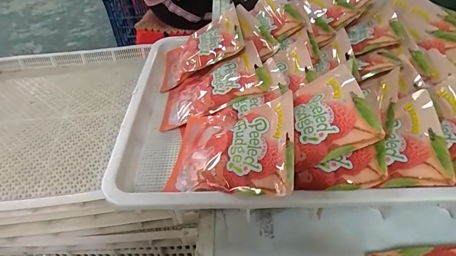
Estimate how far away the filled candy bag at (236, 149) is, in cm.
47.4
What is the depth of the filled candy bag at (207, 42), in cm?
68.5
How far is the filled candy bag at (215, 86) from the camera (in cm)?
61.2
